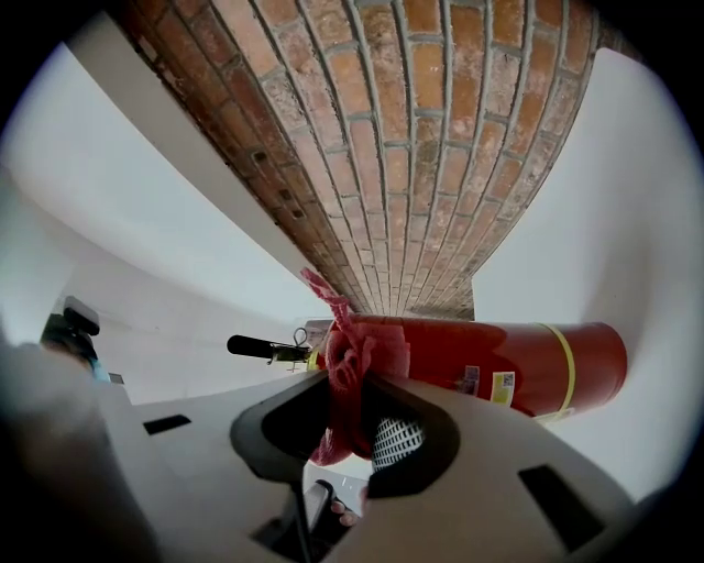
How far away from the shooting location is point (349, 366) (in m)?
0.095

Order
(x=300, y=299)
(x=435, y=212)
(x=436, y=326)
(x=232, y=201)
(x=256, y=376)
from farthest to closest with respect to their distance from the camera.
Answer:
(x=256, y=376), (x=300, y=299), (x=435, y=212), (x=232, y=201), (x=436, y=326)

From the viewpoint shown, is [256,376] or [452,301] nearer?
[452,301]

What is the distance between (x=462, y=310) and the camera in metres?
1.093

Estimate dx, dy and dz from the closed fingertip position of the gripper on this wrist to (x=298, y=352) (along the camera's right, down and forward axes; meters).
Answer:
(-0.053, 0.022, 0.087)

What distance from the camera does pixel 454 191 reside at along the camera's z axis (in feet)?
1.007

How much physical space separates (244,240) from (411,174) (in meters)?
0.424

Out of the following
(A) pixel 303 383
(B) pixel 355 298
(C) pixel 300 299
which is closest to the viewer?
(A) pixel 303 383

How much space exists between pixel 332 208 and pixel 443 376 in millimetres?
458

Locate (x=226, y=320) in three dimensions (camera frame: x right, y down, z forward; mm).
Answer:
(-1626, 388, 1920)

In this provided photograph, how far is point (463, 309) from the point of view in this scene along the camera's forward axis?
1075mm

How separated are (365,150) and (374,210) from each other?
0.554ft

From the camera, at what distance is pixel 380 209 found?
413mm

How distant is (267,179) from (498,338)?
0.534 m

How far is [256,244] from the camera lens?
0.395 meters

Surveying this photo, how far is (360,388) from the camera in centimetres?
9.2

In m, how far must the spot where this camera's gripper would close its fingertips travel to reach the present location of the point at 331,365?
0.012

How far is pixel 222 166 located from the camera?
0.842 ft

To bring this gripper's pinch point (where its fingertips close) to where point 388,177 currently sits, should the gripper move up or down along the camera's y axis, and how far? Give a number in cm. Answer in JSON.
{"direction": "up", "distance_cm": 30.4}

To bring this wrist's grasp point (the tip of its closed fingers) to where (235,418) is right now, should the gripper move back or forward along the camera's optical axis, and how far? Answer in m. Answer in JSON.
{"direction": "back", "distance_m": 0.063}

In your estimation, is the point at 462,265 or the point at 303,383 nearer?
the point at 303,383

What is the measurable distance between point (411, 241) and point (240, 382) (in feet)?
9.428

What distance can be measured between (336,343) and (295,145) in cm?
38.7

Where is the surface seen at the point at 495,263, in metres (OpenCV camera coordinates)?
(0.488, -0.093, 0.438)

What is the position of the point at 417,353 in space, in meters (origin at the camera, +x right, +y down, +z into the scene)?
(0.059, 0.052, 0.129)

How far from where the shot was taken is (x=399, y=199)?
369 mm

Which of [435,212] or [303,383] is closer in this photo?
[303,383]
